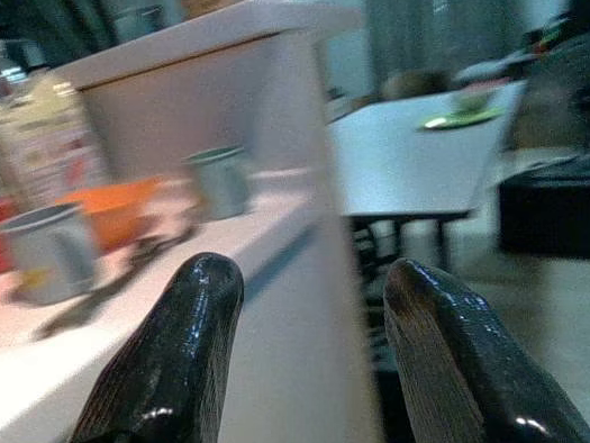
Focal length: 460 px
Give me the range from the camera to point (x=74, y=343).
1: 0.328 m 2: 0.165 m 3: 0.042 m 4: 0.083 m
1
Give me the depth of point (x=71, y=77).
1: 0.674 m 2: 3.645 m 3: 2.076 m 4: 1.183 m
1
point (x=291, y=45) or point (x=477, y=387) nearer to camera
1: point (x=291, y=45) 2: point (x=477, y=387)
2
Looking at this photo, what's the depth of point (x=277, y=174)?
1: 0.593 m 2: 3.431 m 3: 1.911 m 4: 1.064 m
1
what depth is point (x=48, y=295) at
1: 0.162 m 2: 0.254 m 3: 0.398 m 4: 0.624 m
3
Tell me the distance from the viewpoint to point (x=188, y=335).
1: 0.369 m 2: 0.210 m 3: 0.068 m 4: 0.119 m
3
